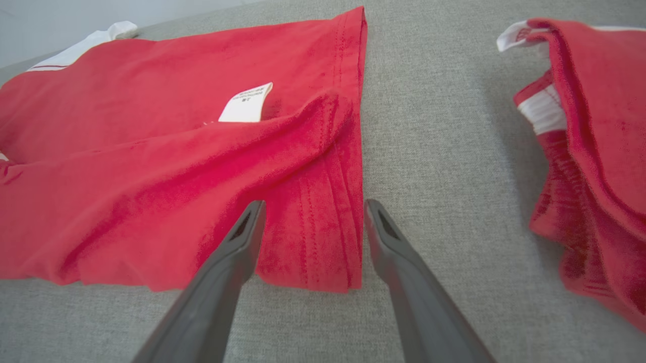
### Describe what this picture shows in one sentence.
Two dark gripper fingers reach over a grey surface where a folded red garment with a white tag lies on the left and another bunched red garment lies on the right.

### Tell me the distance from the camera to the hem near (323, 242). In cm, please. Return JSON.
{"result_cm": 12.1}

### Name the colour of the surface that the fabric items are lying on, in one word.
Grey

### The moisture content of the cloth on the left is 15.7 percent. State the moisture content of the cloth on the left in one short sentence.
The moisture content of the cloth on the left is 15.7 percent.

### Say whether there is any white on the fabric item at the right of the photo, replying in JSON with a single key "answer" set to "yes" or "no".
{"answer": "yes"}

